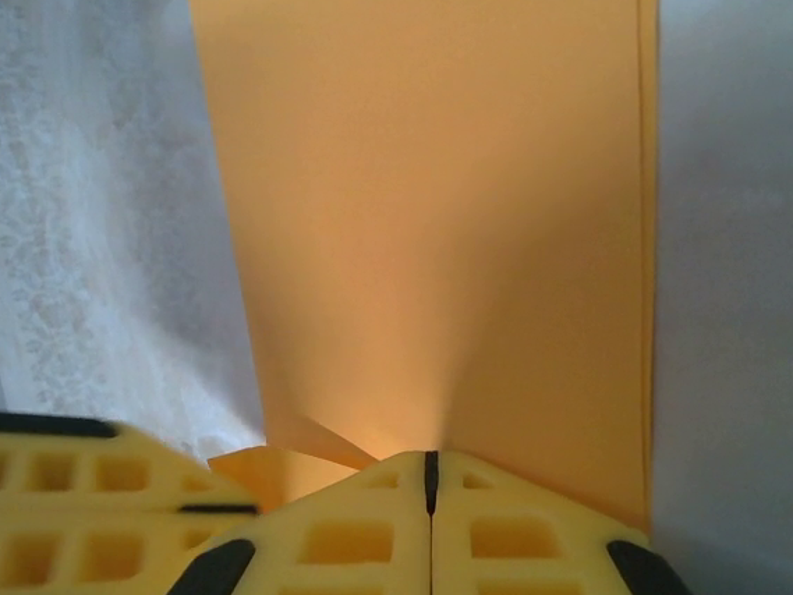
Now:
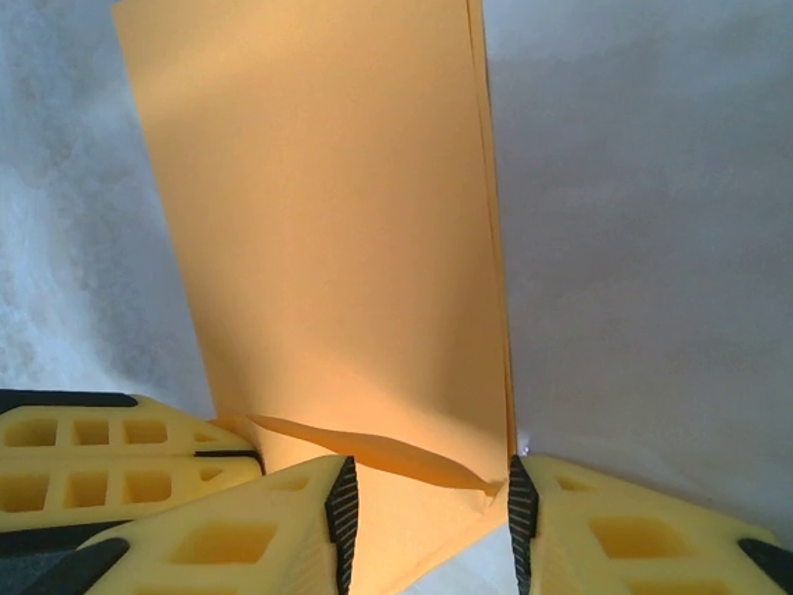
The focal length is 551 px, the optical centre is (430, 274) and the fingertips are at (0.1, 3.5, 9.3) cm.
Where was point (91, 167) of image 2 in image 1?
[155, 132]
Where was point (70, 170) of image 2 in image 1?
[133, 133]
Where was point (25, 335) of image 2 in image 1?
[77, 295]
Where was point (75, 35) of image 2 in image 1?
out of view
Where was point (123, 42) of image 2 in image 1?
[191, 1]
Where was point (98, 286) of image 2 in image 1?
[152, 260]
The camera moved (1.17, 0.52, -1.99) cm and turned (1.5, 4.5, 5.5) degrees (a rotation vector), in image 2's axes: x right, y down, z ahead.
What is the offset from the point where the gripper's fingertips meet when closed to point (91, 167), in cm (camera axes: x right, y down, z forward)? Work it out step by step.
Match in image 1: (155, 132)
Lens distortion: small
Corrected for the turn = (155, 132) rotated by (-1.5, -4.5, -5.5) degrees = (88, 171)
Disparity in y = 171 - 167 = 4 px, too small to triangulate
Depth by eye ≈ 17.2 cm
Right of the camera ≈ -10.8 cm
Down from the camera ≈ -3.4 cm
Offset = (right, down, depth) - fingertips = (-10.8, -3.4, 17.2) - (0.1, 3.5, 9.3) = (-10.9, -6.9, 7.9) cm
Would the fingertips close on that exact spot? no
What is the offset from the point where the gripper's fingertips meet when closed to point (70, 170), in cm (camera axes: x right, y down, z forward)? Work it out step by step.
Match in image 1: (133, 133)
Lens distortion: small
Corrected for the turn = (133, 133) rotated by (-1.5, -4.5, -5.5) degrees = (64, 174)
Disparity in x = 64 - 70 = -6 px, too small to triangulate
Depth by eye ≈ 18.2 cm
Right of the camera ≈ -12.1 cm
Down from the camera ≈ -3.5 cm
Offset = (right, down, depth) - fingertips = (-12.1, -3.5, 18.2) - (0.1, 3.5, 9.3) = (-12.2, -7.0, 8.9) cm
Would the fingertips close on that exact spot? no
